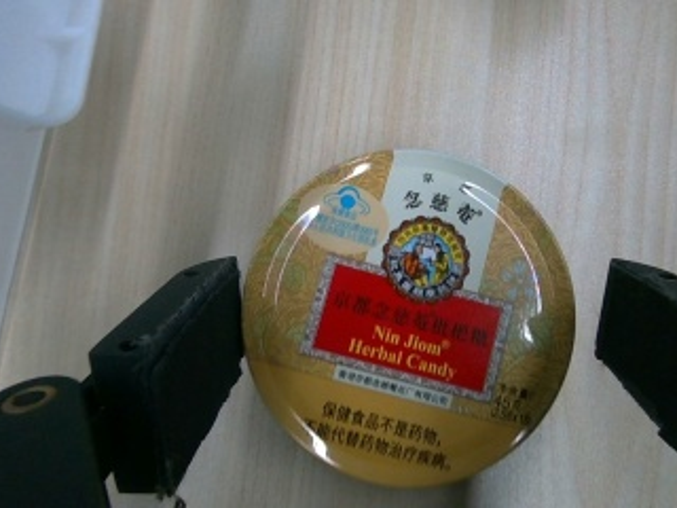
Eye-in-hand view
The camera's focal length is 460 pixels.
Estimate the distance from the camera to the round gold candy tin at (409, 318).
around 3.7 inches

Compare the depth of the point at (654, 377) and the point at (627, 462); which is closer to the camera?
the point at (654, 377)

Please report the distance between the lens and the point at (314, 346).
around 3.7 inches

is the point at (364, 168) closer than 6 inches to the camera
True or false?
true

Has the point at (536, 437) got more than 3 inches of space between it and the camera? True or false?
true

Tell me the distance from the viewpoint to the point at (282, 350).
around 3.8 inches

In this picture, how far from the camera is the point at (405, 341)?
around 3.7 inches

